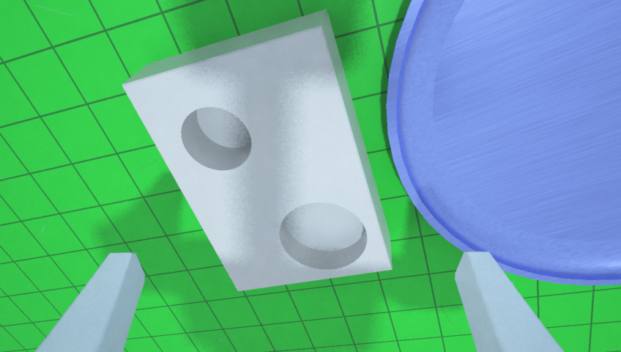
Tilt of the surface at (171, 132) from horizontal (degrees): 0 deg
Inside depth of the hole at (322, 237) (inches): 0.4 inches
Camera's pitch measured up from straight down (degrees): 34 deg
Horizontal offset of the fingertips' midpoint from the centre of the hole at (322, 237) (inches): 1.1 inches
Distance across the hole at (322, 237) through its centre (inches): 1.3 inches
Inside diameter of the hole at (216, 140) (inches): 0.9 inches
